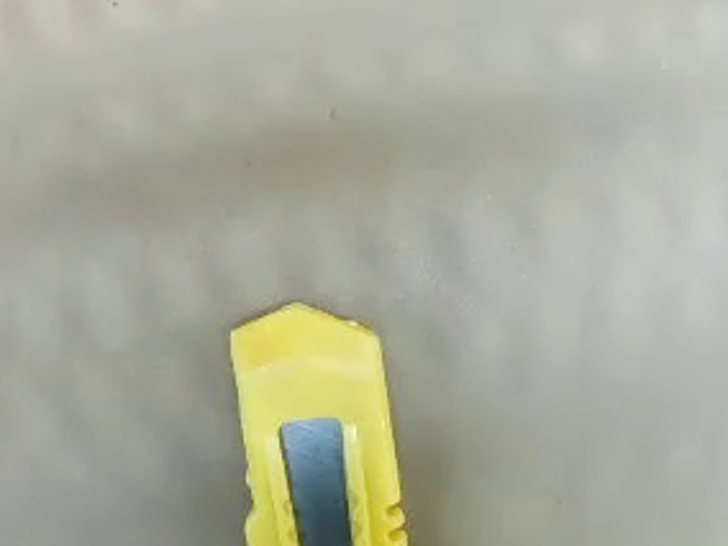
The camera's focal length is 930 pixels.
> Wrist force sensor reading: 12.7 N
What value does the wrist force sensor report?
The wrist force sensor reports 12.7 N.
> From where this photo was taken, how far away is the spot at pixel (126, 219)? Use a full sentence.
The spot at pixel (126, 219) has a depth from the camera of 14.1 cm.
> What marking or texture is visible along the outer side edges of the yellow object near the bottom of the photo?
The outer side edges have small notches cut into them.
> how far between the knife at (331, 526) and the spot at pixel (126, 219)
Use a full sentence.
The knife at (331, 526) and the spot at pixel (126, 219) are 5.6 cm apart.
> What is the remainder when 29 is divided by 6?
The remainder is five.
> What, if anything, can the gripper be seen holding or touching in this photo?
No gripper fingers are visible, so nothing can be seen being held or touched by them.
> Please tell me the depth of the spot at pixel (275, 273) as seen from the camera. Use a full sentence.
From the lens, the spot at pixel (275, 273) is about 14.3 cm away.
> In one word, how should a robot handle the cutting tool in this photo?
Carefully
